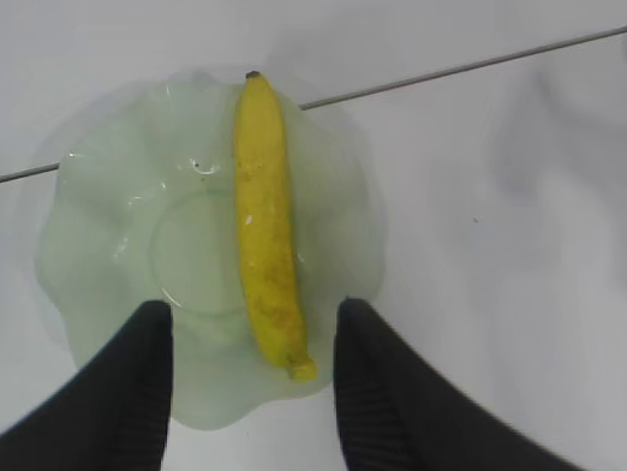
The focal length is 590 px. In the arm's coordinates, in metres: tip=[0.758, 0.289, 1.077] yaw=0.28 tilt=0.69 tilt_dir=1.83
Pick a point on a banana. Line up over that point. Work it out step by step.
Banana: at (268, 231)
Where the gripper would land: (240, 370)
Error right in the picture ≈ 0.017 m
Error up in the picture ≈ 0.087 m
Picture right, in the arm's axes = (cos(yaw), sin(yaw)) = (cos(0.28), sin(0.28)) = (0.961, 0.276)
Picture up, in the arm's axes = (-sin(yaw), cos(yaw)) = (-0.276, 0.961)
Move = error right · picture right + error up · picture up = 0.017 · (0.961, 0.276) + 0.087 · (-0.276, 0.961) = (-0.008, 0.088) m
Target = tip + move = (0.758, 0.289) + (-0.008, 0.088) = (0.750, 0.377) m
Length of the move = √((-0.008)² + 0.088²) = 0.088 m
Lined up already (within 0.02 m)? 0.088 ≥ 0.02, so no
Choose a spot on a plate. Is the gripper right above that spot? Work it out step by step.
Plate: at (99, 266)
Where the gripper would land: (240, 370)
Error right in the picture ≈ -0.095 m
Error up in the picture ≈ 0.065 m
Picture right, in the arm's axes = (cos(yaw), sin(yaw)) = (cos(0.28), sin(0.28)) = (0.961, 0.276)
Picture up, in the arm's axes = (-sin(yaw), cos(yaw)) = (-0.276, 0.961)
Move = error right · picture right + error up · picture up = -0.095 · (0.961, 0.276) + 0.065 · (-0.276, 0.961) = (-0.109, 0.036) m
Target = tip + move = (0.758, 0.289) + (-0.109, 0.036) = (0.649, 0.325) m
Length of the move = √((-0.109)² + 0.036²) = 0.115 m
Lined up (within 0.02 m)? 0.115 ≥ 0.02, so no
